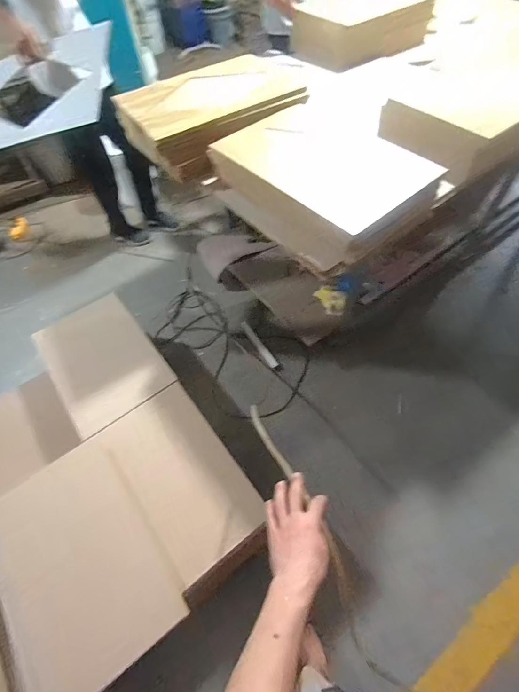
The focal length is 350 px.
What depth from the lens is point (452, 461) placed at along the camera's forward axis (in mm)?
1685

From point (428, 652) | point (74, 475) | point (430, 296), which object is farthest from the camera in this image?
point (430, 296)

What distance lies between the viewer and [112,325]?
1.39 metres

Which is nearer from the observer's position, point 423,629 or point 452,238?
point 423,629

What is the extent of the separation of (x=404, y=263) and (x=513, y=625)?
1504 mm

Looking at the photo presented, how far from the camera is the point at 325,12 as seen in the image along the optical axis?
72.96 inches

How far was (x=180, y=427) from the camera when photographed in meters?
1.16

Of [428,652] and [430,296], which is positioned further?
[430,296]

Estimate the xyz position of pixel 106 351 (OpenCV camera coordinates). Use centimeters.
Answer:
(-60.7, 2.1, 136.7)

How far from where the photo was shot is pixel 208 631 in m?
0.94

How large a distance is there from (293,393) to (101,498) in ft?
2.99

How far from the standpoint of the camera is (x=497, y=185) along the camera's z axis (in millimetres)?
1891

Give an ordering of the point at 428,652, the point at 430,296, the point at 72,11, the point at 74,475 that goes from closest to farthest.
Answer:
the point at 74,475 → the point at 428,652 → the point at 72,11 → the point at 430,296

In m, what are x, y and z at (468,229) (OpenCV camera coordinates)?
(1.228, -0.682, 2.028)

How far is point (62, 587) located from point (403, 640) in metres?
1.10

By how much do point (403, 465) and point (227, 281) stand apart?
1300 mm

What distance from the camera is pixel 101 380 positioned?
52.64 inches

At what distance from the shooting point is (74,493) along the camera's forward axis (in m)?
1.02

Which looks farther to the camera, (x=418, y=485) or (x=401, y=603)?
(x=418, y=485)

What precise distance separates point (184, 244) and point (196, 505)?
1530 millimetres

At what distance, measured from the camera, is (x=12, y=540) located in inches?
36.77

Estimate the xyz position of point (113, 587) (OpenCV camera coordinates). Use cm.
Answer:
(-40.6, 67.3, 96.1)

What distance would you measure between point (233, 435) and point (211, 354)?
40.1cm
